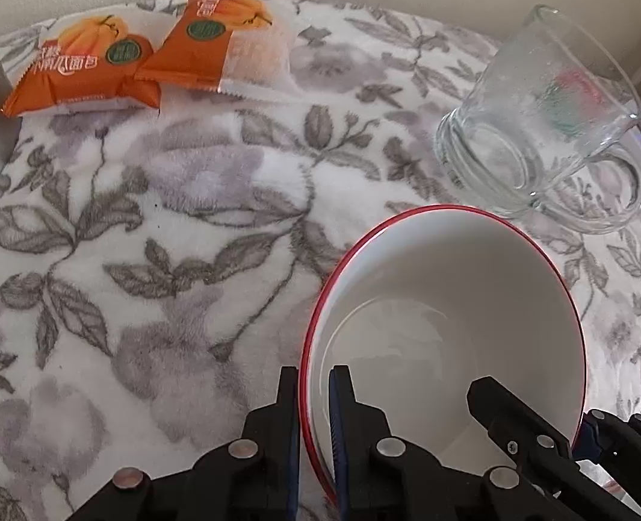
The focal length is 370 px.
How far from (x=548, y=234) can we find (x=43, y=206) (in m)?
0.305

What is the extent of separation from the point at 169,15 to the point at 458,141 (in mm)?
201

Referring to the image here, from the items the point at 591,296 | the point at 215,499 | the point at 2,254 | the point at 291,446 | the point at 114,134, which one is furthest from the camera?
the point at 591,296

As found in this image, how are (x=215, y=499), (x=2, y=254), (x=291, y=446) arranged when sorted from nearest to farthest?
(x=215, y=499), (x=291, y=446), (x=2, y=254)

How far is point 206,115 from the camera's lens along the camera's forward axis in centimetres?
18.8

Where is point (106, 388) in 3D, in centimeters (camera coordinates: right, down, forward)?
(-9.2, 5.4, 13.3)

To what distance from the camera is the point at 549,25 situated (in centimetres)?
12.7

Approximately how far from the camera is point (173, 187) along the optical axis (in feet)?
0.546

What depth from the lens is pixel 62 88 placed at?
0.150 m

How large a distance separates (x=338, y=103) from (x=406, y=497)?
21.0 centimetres

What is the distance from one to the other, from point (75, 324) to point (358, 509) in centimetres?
14.2

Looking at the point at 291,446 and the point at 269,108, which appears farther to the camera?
the point at 269,108

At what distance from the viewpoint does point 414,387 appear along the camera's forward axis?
0.155 m

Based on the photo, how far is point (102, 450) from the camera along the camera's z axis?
0.123 meters

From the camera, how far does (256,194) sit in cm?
17.6

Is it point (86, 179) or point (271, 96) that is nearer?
point (86, 179)

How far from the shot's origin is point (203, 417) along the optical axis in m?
0.140

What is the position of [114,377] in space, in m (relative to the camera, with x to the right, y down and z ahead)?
(-0.089, 0.050, 0.136)

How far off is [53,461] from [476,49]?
0.439 meters

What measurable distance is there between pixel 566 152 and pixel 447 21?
28.2 cm

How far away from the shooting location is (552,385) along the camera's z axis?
0.406 feet

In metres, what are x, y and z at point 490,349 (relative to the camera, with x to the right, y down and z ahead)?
(0.079, 0.040, 0.155)

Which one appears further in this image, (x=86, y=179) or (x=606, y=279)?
(x=606, y=279)
